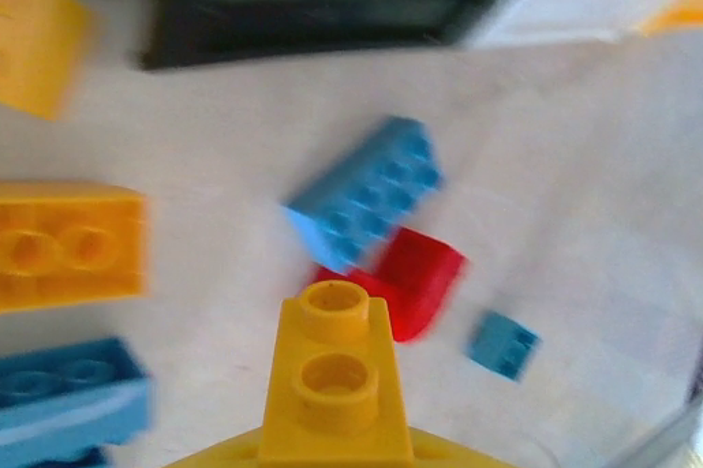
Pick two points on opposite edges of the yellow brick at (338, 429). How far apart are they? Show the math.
Real size ≈ 1.5 cm
Edges: (262, 429), (407, 429)
Size in the image = 407 - 262 = 145 px
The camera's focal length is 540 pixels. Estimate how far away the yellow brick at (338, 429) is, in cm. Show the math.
Distance = focal length * real size / size in the image = 540 * 1.5 / 145 = 5.6 cm
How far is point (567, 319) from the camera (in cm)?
38.5
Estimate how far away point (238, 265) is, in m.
0.207
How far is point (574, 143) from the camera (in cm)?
32.1
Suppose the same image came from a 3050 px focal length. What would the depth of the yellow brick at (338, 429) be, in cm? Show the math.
Distance = focal length * real size / size in the image = 3050 * 1.5 / 145 = 31.6 cm
